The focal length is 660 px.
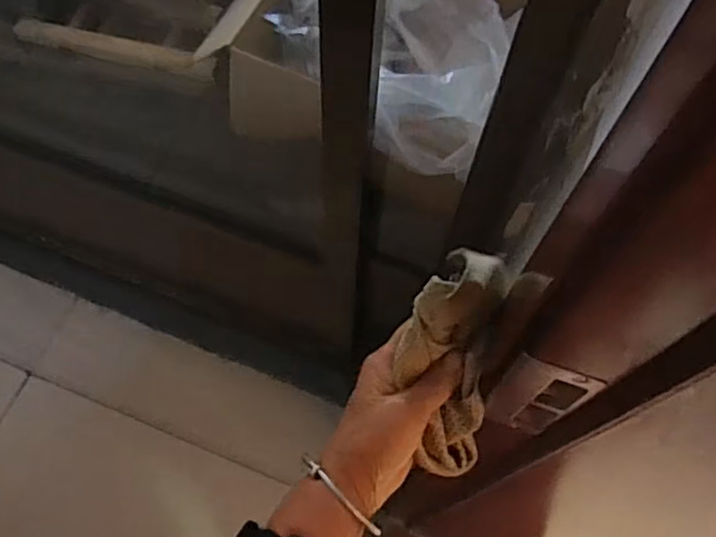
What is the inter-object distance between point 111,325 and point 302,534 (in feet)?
3.829

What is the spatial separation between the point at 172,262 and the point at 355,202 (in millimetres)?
858

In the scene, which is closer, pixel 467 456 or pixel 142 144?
pixel 467 456

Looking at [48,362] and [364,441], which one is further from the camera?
[48,362]

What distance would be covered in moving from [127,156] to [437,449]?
44.25 inches

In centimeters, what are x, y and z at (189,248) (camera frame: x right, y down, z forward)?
(-36.9, -4.4, 143.9)

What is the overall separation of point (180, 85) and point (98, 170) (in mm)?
544

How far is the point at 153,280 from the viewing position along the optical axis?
59.55 inches

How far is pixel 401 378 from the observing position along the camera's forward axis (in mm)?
422

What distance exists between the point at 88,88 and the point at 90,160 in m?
0.203

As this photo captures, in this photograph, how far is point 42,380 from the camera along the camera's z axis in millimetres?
1401

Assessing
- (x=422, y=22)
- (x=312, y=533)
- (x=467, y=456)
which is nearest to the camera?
(x=312, y=533)

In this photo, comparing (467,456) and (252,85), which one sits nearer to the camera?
(467,456)

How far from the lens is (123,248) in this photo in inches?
58.78

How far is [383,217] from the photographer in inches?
36.97

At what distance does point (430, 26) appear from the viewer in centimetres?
80.3

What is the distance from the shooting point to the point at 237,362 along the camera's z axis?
1.472 meters

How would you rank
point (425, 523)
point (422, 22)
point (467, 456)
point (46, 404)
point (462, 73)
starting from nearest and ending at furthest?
point (467, 456), point (462, 73), point (422, 22), point (425, 523), point (46, 404)

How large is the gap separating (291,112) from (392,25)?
0.166m

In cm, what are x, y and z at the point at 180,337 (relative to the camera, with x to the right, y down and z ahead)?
(-41.3, 16.0, 152.8)

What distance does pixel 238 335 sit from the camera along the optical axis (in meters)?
1.475

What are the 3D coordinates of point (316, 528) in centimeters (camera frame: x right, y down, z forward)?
(-2.4, 14.9, 37.7)

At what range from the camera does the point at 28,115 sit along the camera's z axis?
4.244ft
